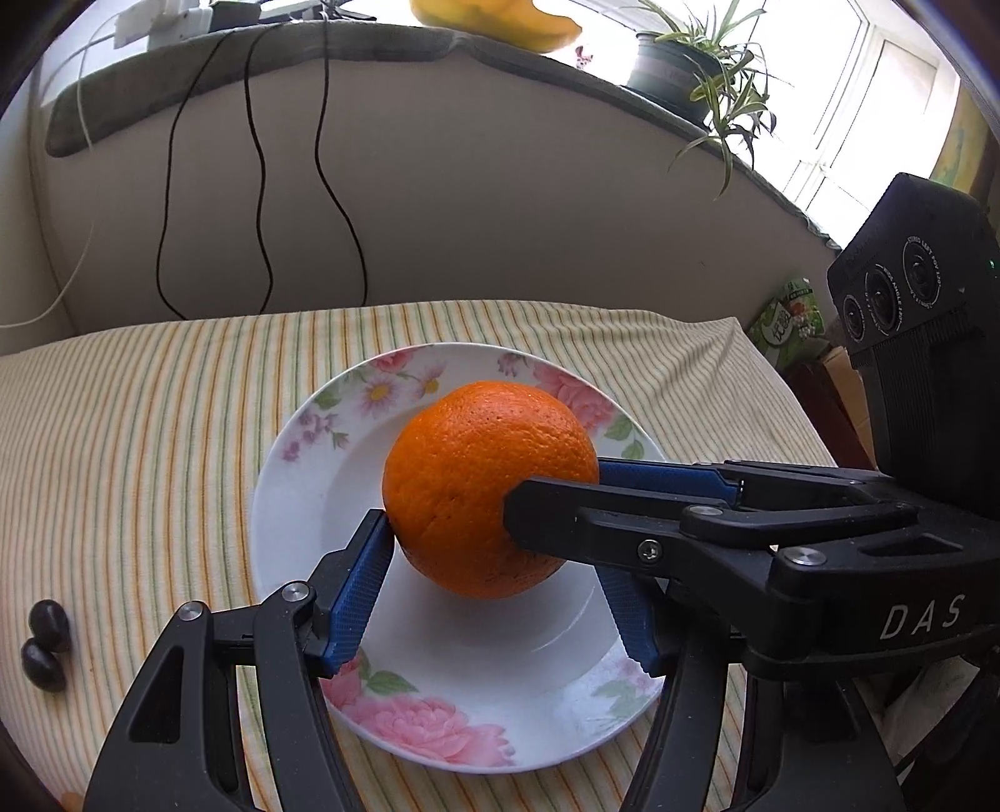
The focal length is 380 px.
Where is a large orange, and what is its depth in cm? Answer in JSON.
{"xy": [491, 435], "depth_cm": 10.0}
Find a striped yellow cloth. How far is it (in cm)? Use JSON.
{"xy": [189, 432], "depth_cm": 14.5}
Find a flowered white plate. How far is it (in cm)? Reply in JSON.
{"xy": [525, 681], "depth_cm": 11.6}
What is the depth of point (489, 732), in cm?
9.1
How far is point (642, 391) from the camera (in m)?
0.255
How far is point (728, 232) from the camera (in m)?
0.464
